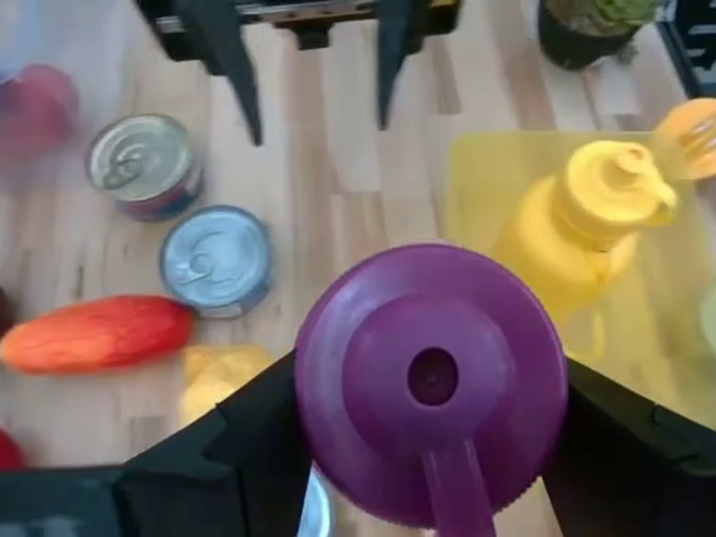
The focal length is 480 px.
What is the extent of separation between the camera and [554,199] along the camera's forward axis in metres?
0.240

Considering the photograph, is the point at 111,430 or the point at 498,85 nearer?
the point at 111,430

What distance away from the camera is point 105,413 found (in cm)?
36.2

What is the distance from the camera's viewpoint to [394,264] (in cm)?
8.5

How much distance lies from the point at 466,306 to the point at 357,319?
1.9 centimetres

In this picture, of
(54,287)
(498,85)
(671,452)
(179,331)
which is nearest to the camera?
(671,452)

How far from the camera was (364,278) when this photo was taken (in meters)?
0.084

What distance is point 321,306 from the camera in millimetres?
84

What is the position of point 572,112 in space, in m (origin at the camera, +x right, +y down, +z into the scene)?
(0.209, -0.152, 0.461)

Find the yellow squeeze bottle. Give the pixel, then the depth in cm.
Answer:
(579,224), 22.7 cm

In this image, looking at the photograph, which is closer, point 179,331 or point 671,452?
point 671,452

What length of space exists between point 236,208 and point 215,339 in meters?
0.105

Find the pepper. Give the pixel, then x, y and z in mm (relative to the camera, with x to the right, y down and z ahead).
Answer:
[94,331], at (-177, 43, 332)

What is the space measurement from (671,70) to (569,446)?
0.546 metres

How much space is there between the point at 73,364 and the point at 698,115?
52.7 centimetres

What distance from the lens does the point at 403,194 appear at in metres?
0.430

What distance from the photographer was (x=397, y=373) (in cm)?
6.9

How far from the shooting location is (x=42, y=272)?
1.338 feet

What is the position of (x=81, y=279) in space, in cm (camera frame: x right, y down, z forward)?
(-22.6, 0.9, 40.4)
